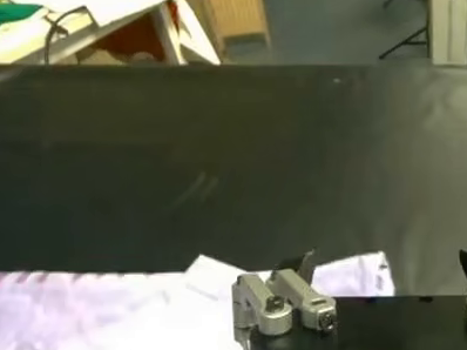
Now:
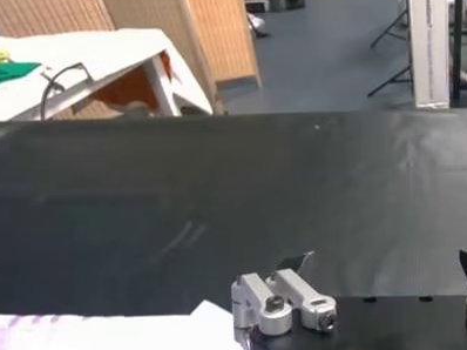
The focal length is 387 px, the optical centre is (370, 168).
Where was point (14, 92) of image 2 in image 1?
[16, 34]
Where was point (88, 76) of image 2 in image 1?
[93, 22]
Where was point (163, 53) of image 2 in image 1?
[170, 1]
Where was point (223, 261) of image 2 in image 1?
[239, 215]
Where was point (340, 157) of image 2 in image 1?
[362, 113]
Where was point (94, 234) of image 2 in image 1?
[102, 183]
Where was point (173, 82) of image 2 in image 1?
[180, 33]
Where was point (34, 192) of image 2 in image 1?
[39, 137]
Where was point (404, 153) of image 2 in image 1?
[431, 110]
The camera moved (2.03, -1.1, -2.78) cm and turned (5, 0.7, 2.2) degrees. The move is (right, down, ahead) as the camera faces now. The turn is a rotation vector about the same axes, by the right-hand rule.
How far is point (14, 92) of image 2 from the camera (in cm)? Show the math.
In image 1: (16, 34)
Lens distortion: small
With the camera's turn undone = (16, 34) rotated by (-5, -0.7, -2.2) degrees = (12, 83)
Disparity in y = 83 - 92 = -9 px, too small to triangulate
Estimated depth ≈ 80.1 cm
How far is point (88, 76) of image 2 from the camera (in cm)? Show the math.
In image 1: (93, 22)
Lens distortion: small
With the camera's turn undone = (93, 22) rotated by (-5, -0.7, -2.2) degrees = (89, 69)
Disparity in y = 69 - 76 = -7 px, too small to triangulate
Estimated depth ≈ 90.9 cm
